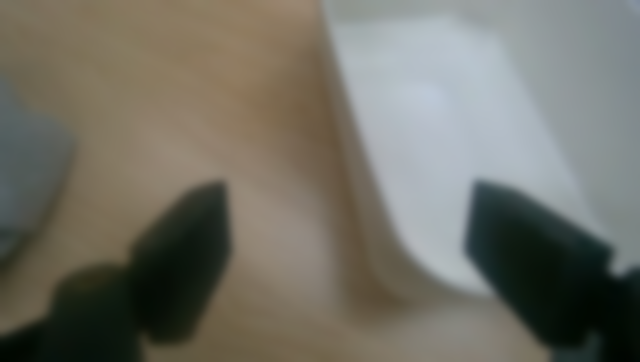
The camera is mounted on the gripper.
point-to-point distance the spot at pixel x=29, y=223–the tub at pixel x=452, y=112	322 mm
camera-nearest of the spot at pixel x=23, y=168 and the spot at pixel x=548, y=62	the spot at pixel x=23, y=168
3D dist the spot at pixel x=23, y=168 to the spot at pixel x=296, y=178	176 mm
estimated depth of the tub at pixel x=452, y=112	288 mm
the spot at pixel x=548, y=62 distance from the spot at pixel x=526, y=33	41 mm
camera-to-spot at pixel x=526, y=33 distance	309 mm
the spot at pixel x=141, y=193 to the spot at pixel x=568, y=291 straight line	251 mm
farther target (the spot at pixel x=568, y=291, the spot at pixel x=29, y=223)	the spot at pixel x=29, y=223
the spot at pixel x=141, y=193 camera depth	239 mm
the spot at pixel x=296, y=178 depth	252 mm
